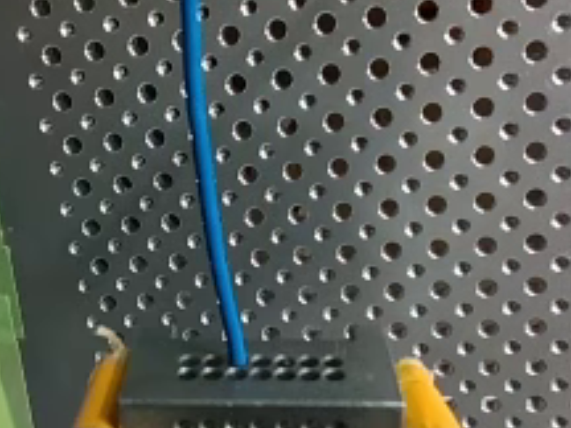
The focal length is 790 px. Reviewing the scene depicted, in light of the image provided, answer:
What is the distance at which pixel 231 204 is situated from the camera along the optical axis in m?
0.36

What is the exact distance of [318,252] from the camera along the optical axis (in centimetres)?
36.2

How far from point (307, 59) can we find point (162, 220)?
0.10 m

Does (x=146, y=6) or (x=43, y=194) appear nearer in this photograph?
(x=146, y=6)

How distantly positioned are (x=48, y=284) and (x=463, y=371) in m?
0.20

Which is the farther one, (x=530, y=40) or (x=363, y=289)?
(x=363, y=289)

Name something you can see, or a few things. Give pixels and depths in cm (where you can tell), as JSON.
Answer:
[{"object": "tabletop", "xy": [548, 191], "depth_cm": 33.8}, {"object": "connector", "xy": [257, 408]}, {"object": "cable", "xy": [204, 122]}]

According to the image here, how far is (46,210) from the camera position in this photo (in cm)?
37.6

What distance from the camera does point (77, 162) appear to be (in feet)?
1.20

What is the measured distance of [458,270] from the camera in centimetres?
35.8

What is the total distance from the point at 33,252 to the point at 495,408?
0.771 ft

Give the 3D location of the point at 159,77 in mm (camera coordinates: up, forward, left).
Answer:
(59, 346, 54)

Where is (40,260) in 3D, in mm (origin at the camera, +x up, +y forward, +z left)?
(-23, 386, 120)

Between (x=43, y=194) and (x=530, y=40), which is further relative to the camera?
(x=43, y=194)

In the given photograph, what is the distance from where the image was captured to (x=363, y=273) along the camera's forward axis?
14.28 inches

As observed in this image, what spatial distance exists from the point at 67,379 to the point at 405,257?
18.7cm

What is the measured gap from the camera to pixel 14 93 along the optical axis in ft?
1.18

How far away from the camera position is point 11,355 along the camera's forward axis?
1.336 feet
